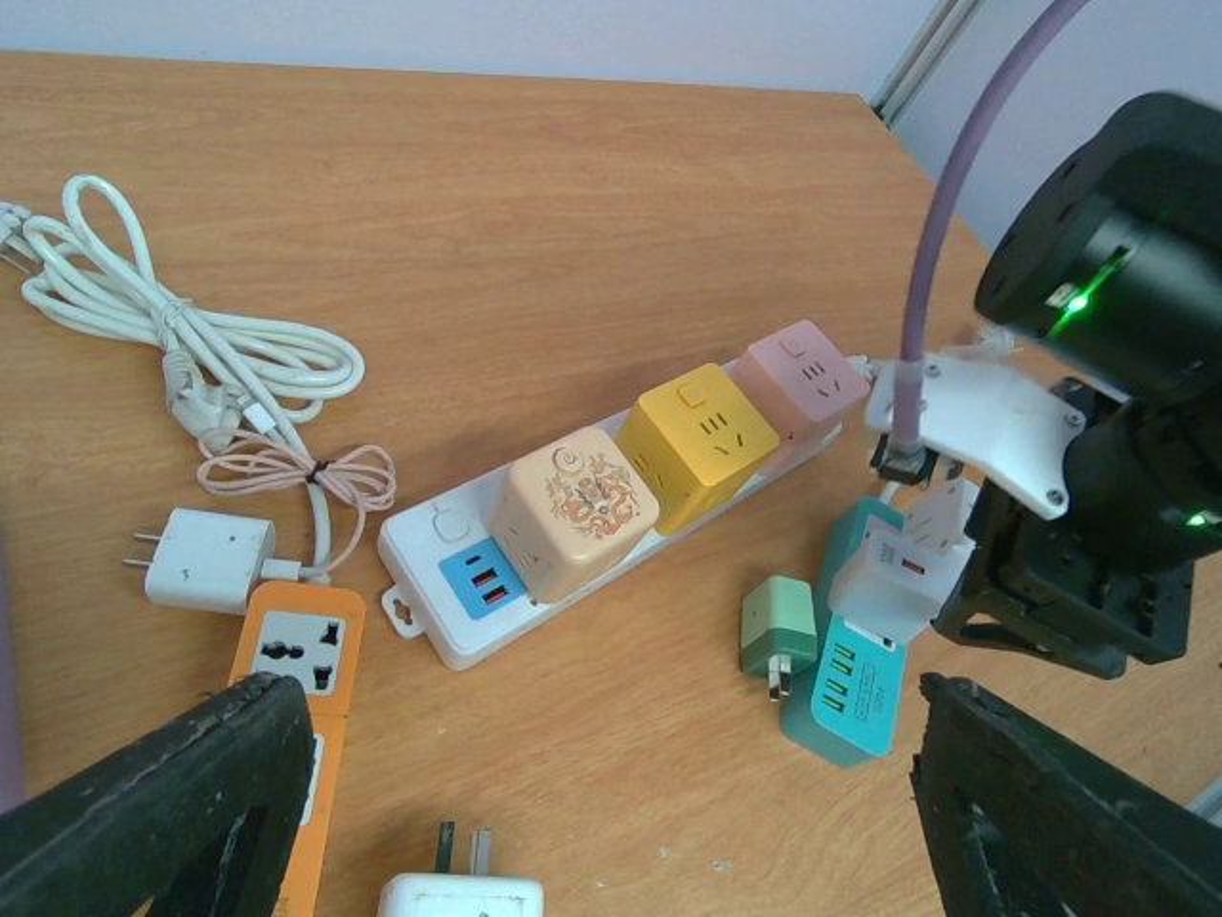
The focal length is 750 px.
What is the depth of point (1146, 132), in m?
0.181
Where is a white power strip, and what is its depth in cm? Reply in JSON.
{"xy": [430, 574], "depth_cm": 35.3}
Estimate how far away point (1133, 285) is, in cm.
19.3
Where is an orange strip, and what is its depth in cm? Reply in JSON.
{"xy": [296, 660], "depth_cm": 31.3}
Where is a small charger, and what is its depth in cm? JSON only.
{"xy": [201, 558], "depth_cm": 32.5}
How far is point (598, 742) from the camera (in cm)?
36.6
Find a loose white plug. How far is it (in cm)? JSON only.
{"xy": [459, 889], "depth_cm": 26.5}
